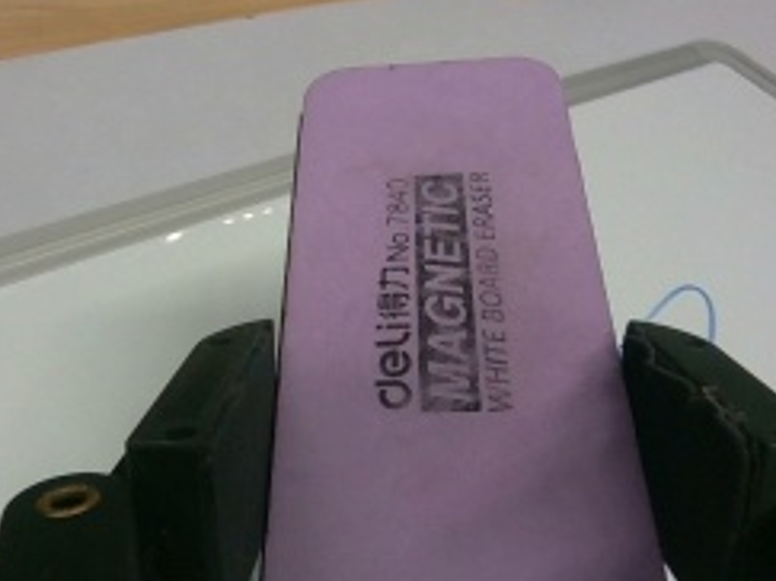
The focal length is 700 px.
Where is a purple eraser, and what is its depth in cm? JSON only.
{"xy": [464, 553], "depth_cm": 8.6}
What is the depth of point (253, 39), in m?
0.314
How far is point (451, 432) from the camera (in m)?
0.094
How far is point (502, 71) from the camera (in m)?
0.143
